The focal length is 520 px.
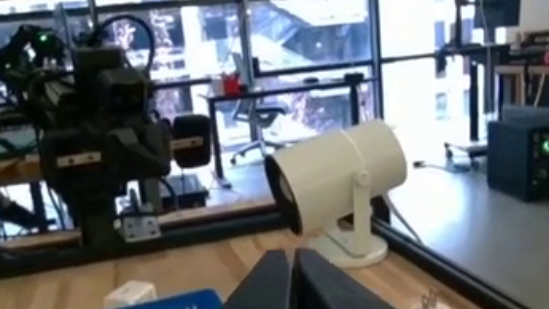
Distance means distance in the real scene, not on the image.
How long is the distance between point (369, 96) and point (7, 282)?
426.2 centimetres

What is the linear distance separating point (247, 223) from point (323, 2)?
403.9cm

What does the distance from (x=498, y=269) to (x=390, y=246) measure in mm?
1945

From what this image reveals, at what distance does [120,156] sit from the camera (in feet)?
1.757

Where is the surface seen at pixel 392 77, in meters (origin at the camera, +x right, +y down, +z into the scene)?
(1.042, -0.679, 4.735)

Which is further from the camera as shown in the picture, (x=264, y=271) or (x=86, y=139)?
(x=86, y=139)

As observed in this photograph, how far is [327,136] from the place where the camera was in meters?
0.640

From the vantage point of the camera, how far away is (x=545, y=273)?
2287mm

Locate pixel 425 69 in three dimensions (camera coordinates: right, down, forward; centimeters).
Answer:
(134.7, -75.4, 477.3)

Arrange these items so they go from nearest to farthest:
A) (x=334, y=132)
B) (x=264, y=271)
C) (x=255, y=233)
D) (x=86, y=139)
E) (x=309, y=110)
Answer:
(x=264, y=271) < (x=86, y=139) < (x=334, y=132) < (x=255, y=233) < (x=309, y=110)

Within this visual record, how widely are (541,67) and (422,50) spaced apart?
1597mm

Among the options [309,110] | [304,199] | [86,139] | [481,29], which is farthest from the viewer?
[309,110]

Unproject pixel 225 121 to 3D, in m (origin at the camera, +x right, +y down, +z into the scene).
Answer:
(-0.411, -0.264, 4.312)

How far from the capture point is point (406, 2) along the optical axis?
184.71 inches

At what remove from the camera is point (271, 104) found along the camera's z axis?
442.5 centimetres

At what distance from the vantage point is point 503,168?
3360mm

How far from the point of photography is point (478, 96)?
13.376 ft

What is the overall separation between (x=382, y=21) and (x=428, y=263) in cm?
432.6

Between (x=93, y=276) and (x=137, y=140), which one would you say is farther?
(x=93, y=276)

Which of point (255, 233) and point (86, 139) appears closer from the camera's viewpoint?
point (86, 139)

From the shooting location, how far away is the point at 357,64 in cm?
466.7

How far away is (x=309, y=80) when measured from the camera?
14.920ft

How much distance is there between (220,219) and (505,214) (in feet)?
8.704
